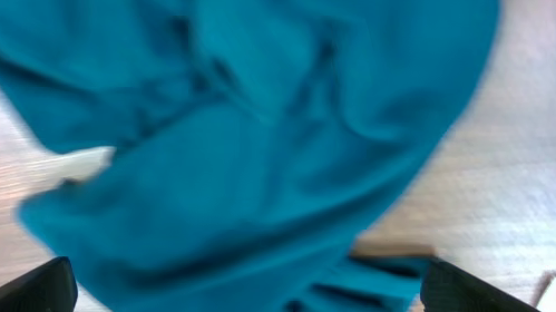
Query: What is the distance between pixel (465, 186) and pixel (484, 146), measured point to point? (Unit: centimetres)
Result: 3.4 cm
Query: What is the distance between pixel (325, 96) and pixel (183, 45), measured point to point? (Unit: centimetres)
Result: 10.6 cm
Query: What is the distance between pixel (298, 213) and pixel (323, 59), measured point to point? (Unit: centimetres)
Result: 11.5 cm
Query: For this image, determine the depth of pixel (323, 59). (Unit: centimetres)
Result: Around 23.8 cm.
